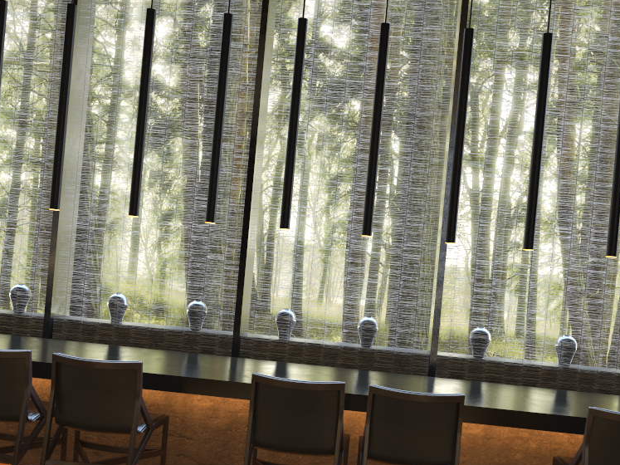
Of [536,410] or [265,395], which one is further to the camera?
[536,410]

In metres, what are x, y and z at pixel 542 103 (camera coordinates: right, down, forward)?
(1.35, -0.75, 4.28)

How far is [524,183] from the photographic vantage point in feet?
59.7

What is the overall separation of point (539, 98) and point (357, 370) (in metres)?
2.08

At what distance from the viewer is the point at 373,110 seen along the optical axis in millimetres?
4390

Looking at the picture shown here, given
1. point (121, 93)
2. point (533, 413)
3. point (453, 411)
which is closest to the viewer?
point (453, 411)

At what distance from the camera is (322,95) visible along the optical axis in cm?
1882

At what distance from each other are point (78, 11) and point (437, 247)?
3.34m

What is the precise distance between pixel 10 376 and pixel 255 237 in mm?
2545

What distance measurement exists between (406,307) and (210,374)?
47.4 ft

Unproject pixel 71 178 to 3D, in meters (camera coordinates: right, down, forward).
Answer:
(-1.87, -0.42, 5.84)

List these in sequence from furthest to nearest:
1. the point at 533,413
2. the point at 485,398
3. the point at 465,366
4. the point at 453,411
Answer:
the point at 465,366
the point at 485,398
the point at 533,413
the point at 453,411

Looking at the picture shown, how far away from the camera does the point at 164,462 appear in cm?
404

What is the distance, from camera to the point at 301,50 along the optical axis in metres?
4.45

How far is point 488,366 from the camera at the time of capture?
5436 mm

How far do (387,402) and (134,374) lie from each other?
1.26m

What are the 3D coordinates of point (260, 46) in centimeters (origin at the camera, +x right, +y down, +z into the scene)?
(-38, -141, 569)

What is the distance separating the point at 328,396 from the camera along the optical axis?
139 inches

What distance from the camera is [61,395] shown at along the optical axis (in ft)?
12.1

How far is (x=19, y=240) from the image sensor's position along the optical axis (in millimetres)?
5859

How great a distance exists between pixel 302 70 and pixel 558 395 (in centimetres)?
256

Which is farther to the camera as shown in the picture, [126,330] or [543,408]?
[126,330]

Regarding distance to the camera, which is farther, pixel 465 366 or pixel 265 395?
pixel 465 366
